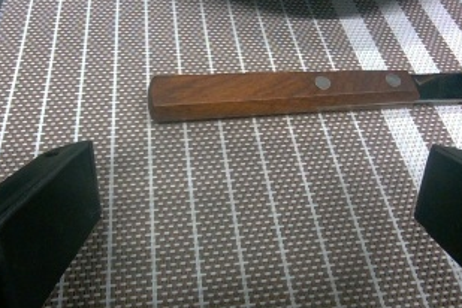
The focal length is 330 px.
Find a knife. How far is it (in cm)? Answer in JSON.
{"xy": [189, 97], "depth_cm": 11.4}
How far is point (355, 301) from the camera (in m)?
0.093
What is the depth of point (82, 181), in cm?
7.9
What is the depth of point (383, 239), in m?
0.102
